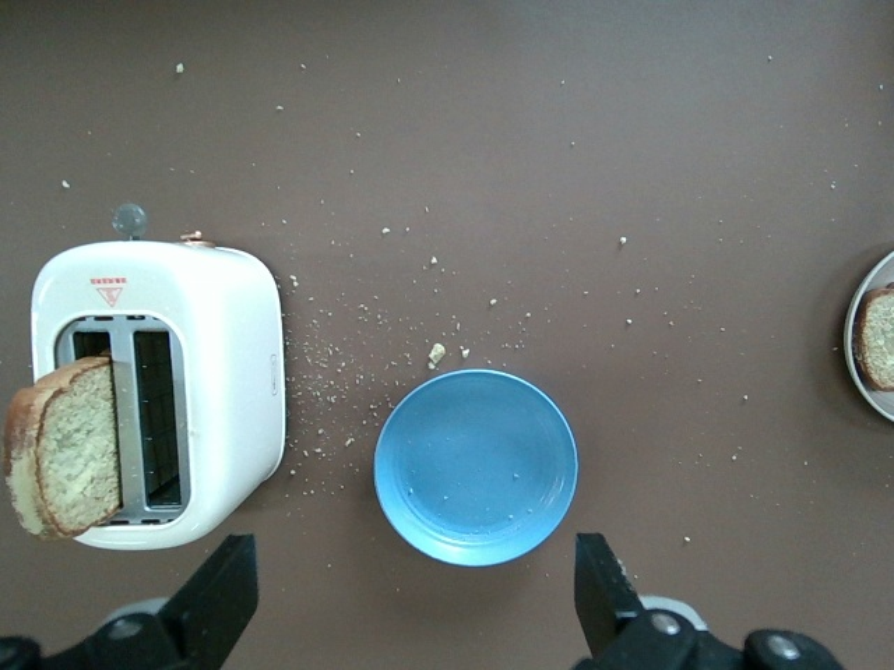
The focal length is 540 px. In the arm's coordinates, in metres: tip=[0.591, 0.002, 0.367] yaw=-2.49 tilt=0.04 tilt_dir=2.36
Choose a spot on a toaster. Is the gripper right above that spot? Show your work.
Toaster: pixel (185, 313)
Going straight down, the gripper lands at: (439, 356)
Error right in the image ≈ -0.168 m
Error up in the image ≈ 0.058 m
Image right, in the arm's axes = (cos(yaw), sin(yaw)) = (cos(-2.49), sin(-2.49)) = (-0.795, -0.606)
Image up, in the arm's axes = (-sin(yaw), cos(yaw)) = (0.606, -0.795)
Move = error right · image right + error up · image up = -0.168 · (-0.795, -0.606) + 0.058 · (0.606, -0.795) = (0.169, 0.056) m
New position = tip + move = (0.591, 0.002) + (0.169, 0.056) = (0.760, 0.058) m
Length of the move = √(0.169² + 0.056²) = 0.178 m
Lined up (within 0.02 m)? 0.178 ≥ 0.02, so no
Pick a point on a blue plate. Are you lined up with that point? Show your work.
Blue plate: pixel (477, 454)
Going straight down, the gripper lands at: (439, 356)
Error right in the image ≈ 0.035 m
Error up in the image ≈ -0.099 m
Image right, in the arm's axes = (cos(yaw), sin(yaw)) = (cos(-2.49), sin(-2.49)) = (-0.795, -0.606)
Image up, in the arm's axes = (-sin(yaw), cos(yaw)) = (0.606, -0.795)
Move = error right · image right + error up · image up = 0.035 · (-0.795, -0.606) + (-0.099) · (0.606, -0.795) = (-0.088, 0.057) m
New position = tip + move = (0.591, 0.002) + (-0.088, 0.057) = (0.503, 0.059) m
Length of the move = √((-0.088)² + 0.057²) = 0.105 m
Lined up (within 0.02 m)? 0.105 ≥ 0.02, so no
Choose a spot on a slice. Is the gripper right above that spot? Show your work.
Slice: pixel (60, 436)
Going straight down, the gripper lands at: (439, 356)
Error right in the image ≈ -0.227 m
Error up in the image ≈ -0.012 m
Image right, in the arm's axes = (cos(yaw), sin(yaw)) = (cos(-2.49), sin(-2.49)) = (-0.795, -0.606)
Image up, in the arm's axes = (-sin(yaw), cos(yaw)) = (0.606, -0.795)
Move = error right · image right + error up · image up = -0.227 · (-0.795, -0.606) + (-0.012) · (0.606, -0.795) = (0.173, 0.147) m
New position = tip + move = (0.591, 0.002) + (0.173, 0.147) = (0.764, 0.149) m
Length of the move = √(0.173² + 0.147²) = 0.227 m
Lined up (within 0.02 m)? 0.227 ≥ 0.02, so no
